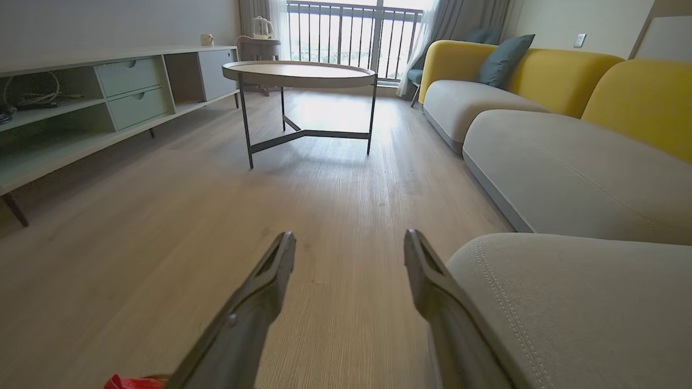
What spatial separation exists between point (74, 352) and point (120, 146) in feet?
4.72

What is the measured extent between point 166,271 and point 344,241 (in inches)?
21.66

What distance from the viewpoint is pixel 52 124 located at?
126.3 centimetres

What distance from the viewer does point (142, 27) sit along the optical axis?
66.52 inches

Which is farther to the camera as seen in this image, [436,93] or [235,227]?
[436,93]

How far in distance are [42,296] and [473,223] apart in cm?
138.6

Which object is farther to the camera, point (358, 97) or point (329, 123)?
point (358, 97)

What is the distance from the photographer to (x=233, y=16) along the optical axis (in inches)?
110.73

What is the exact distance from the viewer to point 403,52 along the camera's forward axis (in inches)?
128.40

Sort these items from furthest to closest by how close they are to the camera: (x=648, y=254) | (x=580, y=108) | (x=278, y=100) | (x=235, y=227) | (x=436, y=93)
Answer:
(x=278, y=100), (x=436, y=93), (x=580, y=108), (x=235, y=227), (x=648, y=254)

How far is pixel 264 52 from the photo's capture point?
2.89 meters

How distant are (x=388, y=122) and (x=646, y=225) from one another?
1.91 m

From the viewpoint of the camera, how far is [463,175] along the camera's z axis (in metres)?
1.45

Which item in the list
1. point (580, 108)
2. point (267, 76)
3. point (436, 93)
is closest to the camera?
point (267, 76)

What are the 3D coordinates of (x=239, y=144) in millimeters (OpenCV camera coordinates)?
(-670, -317, 1715)

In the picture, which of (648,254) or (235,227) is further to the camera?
(235,227)

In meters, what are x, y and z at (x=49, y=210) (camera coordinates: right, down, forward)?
(-1.174, 0.064, 1.035)

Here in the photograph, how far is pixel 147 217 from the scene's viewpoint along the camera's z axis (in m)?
1.02

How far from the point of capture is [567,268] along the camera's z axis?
1.166 ft

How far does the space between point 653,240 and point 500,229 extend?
523 mm

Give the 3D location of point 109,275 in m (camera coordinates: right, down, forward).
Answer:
(-0.689, 0.236, 0.777)

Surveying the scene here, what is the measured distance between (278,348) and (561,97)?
1.83 meters

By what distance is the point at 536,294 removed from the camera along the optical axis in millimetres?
331
